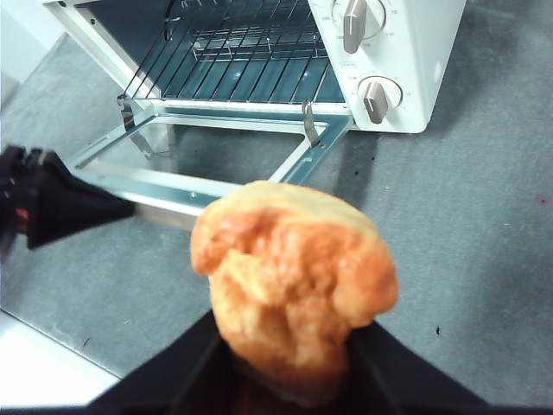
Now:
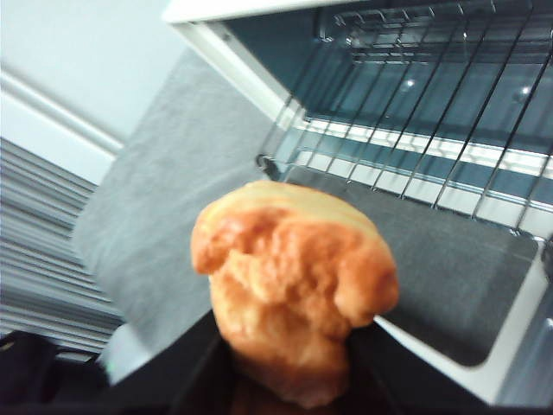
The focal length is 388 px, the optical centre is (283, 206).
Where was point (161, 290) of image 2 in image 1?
[23, 263]
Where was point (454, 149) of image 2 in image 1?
[263, 107]
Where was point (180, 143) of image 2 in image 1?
[38, 139]
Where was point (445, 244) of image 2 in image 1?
[263, 171]
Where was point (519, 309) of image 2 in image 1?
hidden
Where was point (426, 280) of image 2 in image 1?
hidden
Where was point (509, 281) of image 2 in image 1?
hidden
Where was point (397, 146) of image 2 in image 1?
[229, 112]
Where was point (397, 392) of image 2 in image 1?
on the gripper
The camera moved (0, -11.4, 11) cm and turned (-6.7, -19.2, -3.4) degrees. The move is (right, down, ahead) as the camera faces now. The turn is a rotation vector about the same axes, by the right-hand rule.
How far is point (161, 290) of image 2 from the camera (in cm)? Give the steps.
In image 1: (23, 263)
Lens distortion: small
Without the rotation = (23, 263) rotated by (6.7, 19.2, 3.4) degrees = (182, 202)
Disparity in y = 202 − 290 = -88 px
Pixels from centre = 202 − 206 = -4 px
Depth = (focal length × move down − pixels from centre × move ahead) ÷ disparity = (388 × (-11.4) − (-4) × 11) ÷ (-88) = (-4423.2 − (-44)) ÷ (-88) = -4379.2 ÷ (-88) = 49.8 cm
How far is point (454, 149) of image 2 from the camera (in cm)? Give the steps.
In image 1: (263, 107)
Lens distortion: small
Without the rotation = (263, 107) rotated by (6.7, 19.2, 3.4) degrees = (406, 54)
Disparity in y = 54 − 149 = -95 px
Pixels from centre = 54 − 206 = -152 px
Depth = (focal length × move down − pixels from centre × move ahead) ÷ disparity = (388 × (-11.4) − (-152) × 11) ÷ (-95) = (-4423.2 − (-1672)) ÷ (-95) = -2751.2 ÷ (-95) = 29.0 cm
